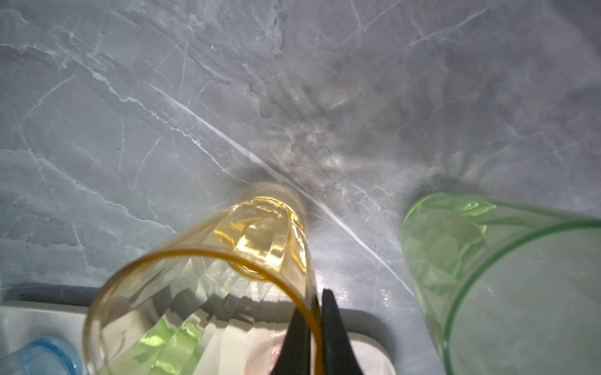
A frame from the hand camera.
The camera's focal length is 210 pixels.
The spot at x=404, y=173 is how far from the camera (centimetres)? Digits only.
15.6
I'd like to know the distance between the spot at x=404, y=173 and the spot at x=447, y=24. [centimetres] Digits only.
9.6
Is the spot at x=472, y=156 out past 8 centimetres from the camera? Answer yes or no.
yes
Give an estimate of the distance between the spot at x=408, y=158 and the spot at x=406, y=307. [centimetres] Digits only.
11.4
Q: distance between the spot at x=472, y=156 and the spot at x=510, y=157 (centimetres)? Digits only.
2.6
